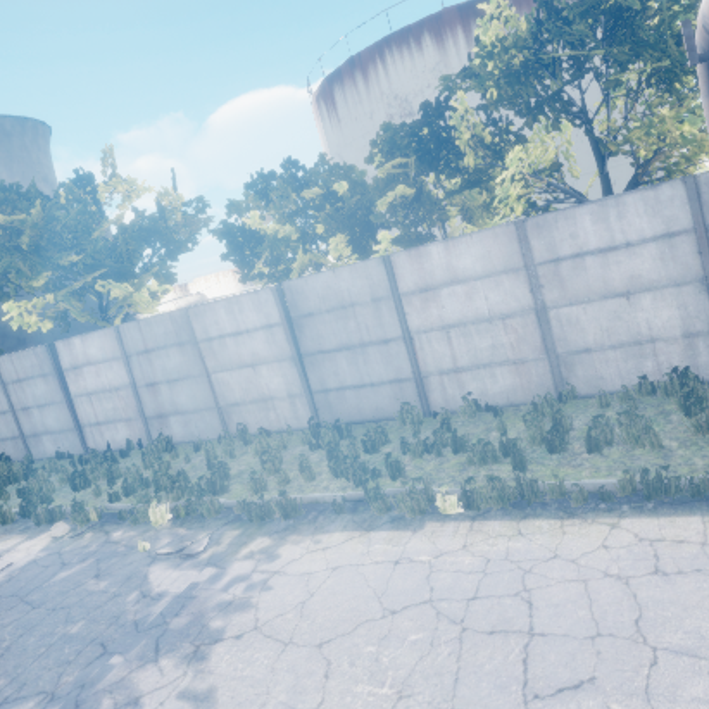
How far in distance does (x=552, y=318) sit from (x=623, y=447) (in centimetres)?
308

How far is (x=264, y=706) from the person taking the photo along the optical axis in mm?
5668

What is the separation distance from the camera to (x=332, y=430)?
12.1 metres

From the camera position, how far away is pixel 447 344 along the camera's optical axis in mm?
11953

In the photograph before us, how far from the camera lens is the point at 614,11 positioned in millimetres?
10476

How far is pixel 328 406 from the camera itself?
13670 millimetres

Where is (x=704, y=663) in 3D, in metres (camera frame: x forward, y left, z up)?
(4.79, -2.85, -2.47)

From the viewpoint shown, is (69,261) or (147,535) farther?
(69,261)

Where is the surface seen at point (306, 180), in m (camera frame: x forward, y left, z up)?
(19.85, 1.79, 6.53)

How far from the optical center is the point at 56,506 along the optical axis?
12439mm

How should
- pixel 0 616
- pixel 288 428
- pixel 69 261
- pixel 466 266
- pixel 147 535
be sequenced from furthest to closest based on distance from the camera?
1. pixel 69 261
2. pixel 288 428
3. pixel 466 266
4. pixel 147 535
5. pixel 0 616

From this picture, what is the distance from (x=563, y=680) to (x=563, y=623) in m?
0.68

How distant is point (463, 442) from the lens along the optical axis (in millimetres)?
10023

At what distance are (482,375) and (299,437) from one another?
473 cm

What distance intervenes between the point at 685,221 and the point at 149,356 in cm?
1340

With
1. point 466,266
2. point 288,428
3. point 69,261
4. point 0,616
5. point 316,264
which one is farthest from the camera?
point 316,264

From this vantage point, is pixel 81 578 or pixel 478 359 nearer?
pixel 81 578

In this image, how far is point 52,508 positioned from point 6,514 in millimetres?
1763

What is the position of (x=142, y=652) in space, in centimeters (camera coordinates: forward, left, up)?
(703, 255, -352)

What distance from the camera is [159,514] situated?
1073 centimetres

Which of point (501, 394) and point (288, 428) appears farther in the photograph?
point (288, 428)

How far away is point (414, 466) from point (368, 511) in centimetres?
153

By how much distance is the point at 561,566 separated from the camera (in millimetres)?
6431
